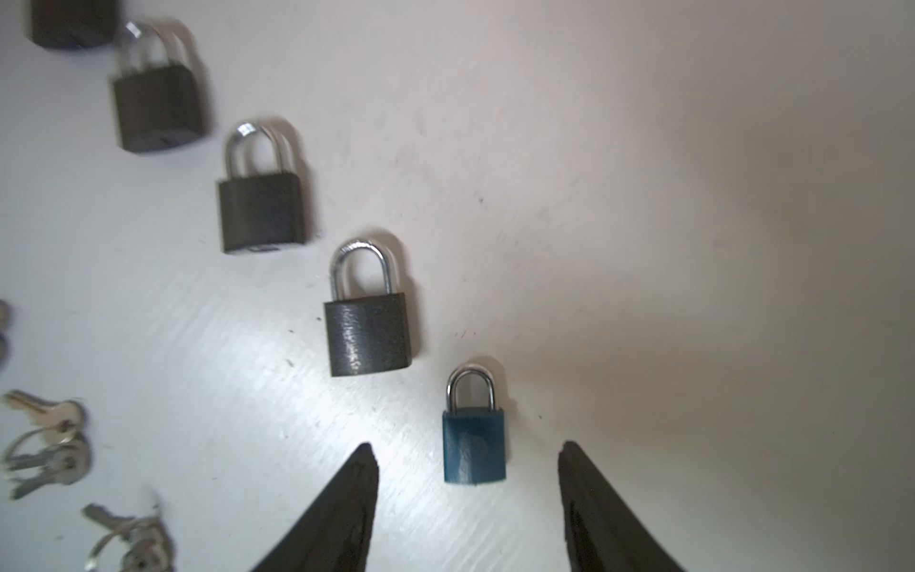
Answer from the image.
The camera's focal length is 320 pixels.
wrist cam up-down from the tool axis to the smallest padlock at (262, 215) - 0.051 m up.
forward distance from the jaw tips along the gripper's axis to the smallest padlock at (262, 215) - 0.065 m.
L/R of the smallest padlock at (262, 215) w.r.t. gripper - Left.
